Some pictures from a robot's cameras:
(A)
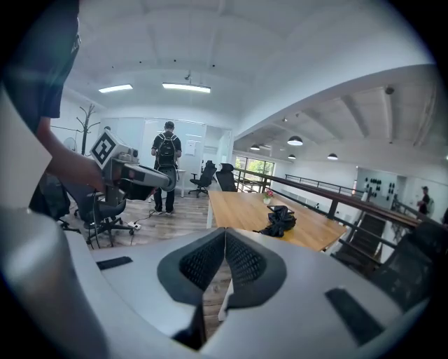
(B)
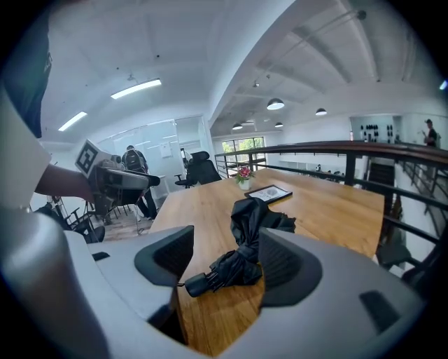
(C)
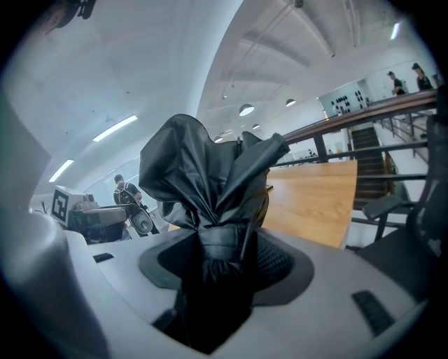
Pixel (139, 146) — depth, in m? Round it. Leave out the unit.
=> 2.7
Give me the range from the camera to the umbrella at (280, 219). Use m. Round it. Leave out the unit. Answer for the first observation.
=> 0.5
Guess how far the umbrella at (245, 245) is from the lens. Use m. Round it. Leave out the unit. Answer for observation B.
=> 0.2
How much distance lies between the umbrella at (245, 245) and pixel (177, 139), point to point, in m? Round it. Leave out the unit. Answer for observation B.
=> 3.4
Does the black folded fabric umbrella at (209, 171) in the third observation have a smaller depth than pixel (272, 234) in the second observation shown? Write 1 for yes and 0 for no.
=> 0
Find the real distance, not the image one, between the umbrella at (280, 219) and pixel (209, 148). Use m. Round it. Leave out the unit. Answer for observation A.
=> 3.8
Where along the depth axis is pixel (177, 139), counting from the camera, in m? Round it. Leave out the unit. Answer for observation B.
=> 3.0
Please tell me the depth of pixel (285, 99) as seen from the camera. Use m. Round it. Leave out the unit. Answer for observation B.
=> 4.1
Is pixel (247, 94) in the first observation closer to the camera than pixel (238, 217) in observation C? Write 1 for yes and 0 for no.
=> 0
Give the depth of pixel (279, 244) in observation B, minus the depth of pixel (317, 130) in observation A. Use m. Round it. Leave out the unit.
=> -3.8
